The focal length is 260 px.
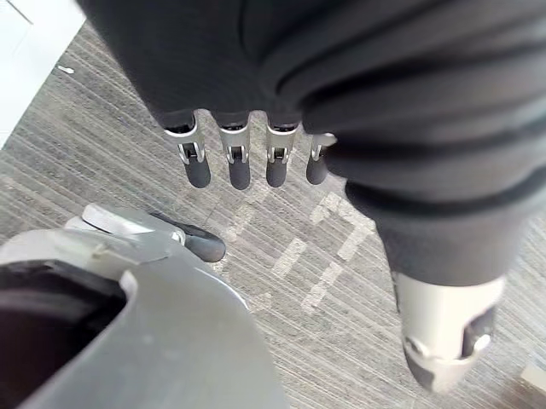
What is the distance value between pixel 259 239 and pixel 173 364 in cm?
49.8

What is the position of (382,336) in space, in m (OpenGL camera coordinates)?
(0.281, -0.336, -0.703)

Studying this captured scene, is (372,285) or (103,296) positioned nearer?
(103,296)

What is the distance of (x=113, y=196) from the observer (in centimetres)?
56.1

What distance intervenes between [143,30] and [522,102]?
0.282ft

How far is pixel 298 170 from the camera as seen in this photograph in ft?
2.01

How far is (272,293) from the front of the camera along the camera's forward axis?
24.92 inches

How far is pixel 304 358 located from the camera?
2.186ft

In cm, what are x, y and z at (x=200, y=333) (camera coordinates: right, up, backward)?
(-4.3, -6.7, -14.3)

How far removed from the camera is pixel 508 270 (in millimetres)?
67

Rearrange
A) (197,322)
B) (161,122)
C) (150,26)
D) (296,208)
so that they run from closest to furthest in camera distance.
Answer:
(150,26) < (161,122) < (197,322) < (296,208)

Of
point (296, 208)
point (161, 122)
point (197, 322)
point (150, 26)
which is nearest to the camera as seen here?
point (150, 26)

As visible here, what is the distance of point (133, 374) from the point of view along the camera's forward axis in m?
0.10

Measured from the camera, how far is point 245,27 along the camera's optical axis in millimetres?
59

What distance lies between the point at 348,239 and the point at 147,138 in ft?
1.72

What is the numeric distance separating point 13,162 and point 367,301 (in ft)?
2.80

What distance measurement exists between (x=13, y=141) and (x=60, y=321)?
0.60 meters

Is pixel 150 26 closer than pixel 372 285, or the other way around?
pixel 150 26

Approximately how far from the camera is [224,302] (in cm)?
19.5

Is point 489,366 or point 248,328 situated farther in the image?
point 489,366

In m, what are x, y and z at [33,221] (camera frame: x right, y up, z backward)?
(-0.509, -0.020, -0.538)

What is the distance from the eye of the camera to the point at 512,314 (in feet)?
2.58

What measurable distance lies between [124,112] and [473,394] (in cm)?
122.7
